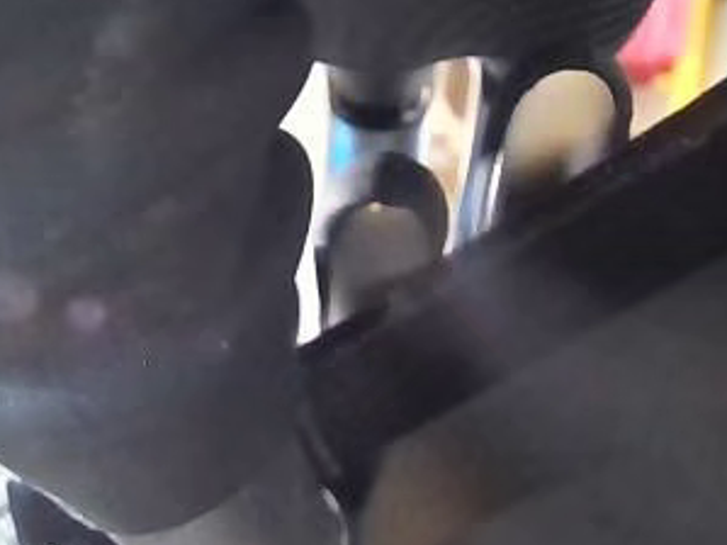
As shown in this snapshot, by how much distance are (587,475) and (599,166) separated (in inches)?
1.90

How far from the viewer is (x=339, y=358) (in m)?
0.117

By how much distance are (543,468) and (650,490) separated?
1.7 cm

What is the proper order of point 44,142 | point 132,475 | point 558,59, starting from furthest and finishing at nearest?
point 558,59 → point 132,475 → point 44,142

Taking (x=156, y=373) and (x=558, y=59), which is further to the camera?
(x=558, y=59)

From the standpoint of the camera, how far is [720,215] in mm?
114

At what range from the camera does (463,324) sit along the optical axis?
0.116 meters

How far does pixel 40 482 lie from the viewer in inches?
2.87

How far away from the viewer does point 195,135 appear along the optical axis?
0.194 feet

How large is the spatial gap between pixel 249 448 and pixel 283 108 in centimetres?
4.1

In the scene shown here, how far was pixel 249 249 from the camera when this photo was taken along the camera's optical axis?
71mm

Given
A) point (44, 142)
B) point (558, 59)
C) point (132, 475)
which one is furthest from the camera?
point (558, 59)

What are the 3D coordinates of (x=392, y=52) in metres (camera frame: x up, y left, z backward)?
(0.028, -0.003, -0.102)

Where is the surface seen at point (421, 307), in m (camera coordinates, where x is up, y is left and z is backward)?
(-0.006, -0.009, -0.115)

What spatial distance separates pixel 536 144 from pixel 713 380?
0.046m

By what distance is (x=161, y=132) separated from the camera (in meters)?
0.057

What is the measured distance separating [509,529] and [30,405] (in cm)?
8.5

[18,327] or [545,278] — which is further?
[545,278]

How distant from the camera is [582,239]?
0.369 feet

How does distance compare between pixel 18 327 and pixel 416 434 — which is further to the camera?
pixel 416 434

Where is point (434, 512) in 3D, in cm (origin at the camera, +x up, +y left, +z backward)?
(-4.0, -1.2, -12.3)

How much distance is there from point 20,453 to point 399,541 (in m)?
0.074

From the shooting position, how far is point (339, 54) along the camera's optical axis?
101 millimetres
